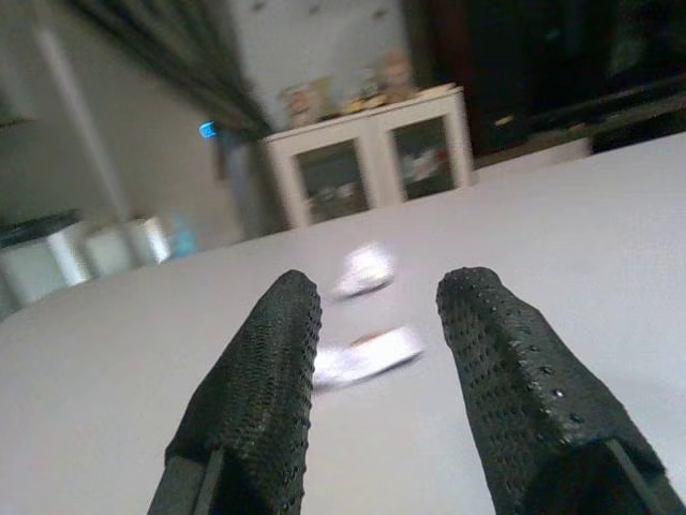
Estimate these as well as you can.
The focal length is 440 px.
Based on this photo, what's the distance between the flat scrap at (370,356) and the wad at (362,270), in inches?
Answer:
approximately 5.7 inches
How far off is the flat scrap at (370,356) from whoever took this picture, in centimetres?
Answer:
approximately 31.5 centimetres
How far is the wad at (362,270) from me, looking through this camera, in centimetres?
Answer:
approximately 44.7 centimetres
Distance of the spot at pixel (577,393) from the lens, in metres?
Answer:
approximately 0.061 metres
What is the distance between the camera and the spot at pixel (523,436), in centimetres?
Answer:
approximately 6.3 centimetres
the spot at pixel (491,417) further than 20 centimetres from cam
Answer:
no
